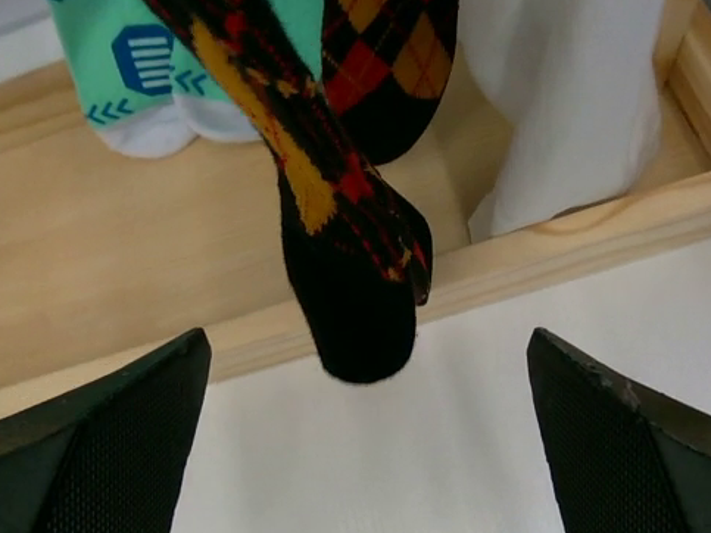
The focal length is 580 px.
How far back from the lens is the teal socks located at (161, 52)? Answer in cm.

Approximately 36.3 centimetres

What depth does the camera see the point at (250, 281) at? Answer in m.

Approximately 0.355 metres

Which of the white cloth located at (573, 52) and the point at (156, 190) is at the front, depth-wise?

The white cloth located at (573, 52)

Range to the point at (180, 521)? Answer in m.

Approximately 0.318 metres

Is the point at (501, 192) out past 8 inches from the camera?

Yes

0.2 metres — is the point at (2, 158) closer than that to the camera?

No

